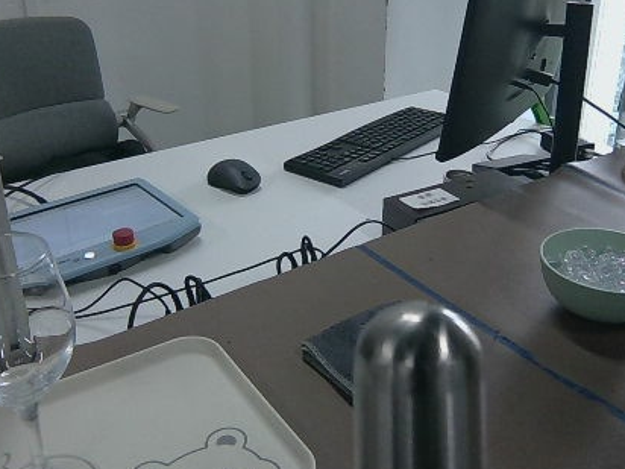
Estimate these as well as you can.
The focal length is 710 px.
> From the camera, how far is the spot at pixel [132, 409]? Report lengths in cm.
Roughly 60.8 centimeters.
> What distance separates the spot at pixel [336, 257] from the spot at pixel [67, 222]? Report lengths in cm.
Roughly 48.0 centimeters.
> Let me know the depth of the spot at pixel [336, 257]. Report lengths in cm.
Roughly 82.7 centimeters.
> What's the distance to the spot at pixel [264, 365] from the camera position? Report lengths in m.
Roughly 0.655 meters.
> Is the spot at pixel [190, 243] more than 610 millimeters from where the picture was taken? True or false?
True.
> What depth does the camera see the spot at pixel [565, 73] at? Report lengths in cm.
Roughly 108.6 centimeters.
